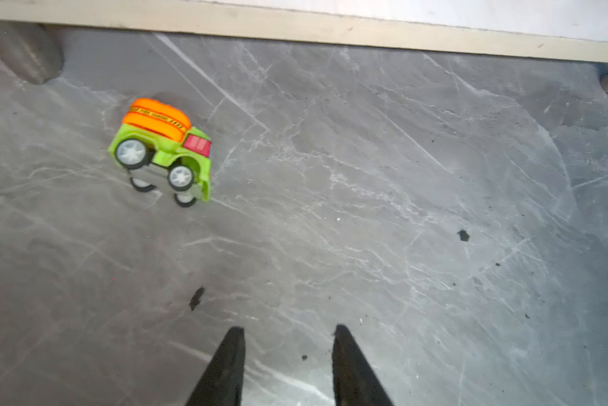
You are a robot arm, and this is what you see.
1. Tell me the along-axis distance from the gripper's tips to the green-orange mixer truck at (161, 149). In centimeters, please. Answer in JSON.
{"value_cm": 6.1}
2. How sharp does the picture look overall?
Slightly soft and grainy
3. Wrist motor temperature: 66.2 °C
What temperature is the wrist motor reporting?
66.2 °C
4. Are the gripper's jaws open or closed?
Open
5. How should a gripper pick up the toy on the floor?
Grip it gently across the sides of its body, avoiding the wheels so it doesn't roll away.
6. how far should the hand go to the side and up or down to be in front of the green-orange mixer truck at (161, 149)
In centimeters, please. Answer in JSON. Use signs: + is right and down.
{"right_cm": -5.6, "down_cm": -4.0}
